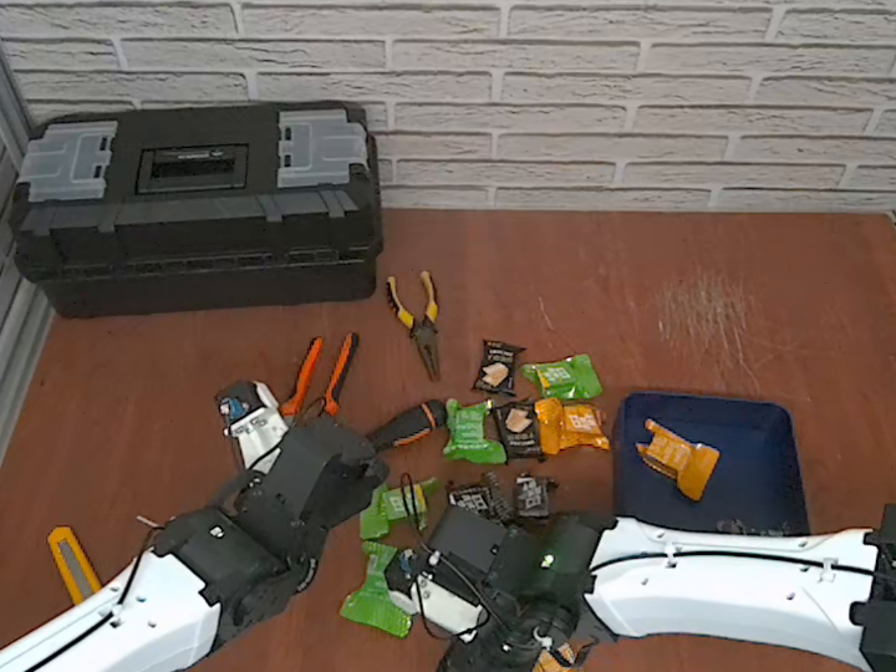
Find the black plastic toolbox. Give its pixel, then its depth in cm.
(172, 208), 98.9 cm
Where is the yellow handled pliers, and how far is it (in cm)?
(433, 305), 111.5 cm
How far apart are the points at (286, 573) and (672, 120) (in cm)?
79.5
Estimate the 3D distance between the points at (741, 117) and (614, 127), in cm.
16.2
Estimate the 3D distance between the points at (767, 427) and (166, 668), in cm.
69.8
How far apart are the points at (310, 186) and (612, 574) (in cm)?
58.4
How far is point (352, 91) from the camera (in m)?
1.13
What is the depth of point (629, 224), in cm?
122.8
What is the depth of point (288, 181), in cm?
101.7
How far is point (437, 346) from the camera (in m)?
1.09
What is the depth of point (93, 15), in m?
1.04
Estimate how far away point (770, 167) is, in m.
1.23
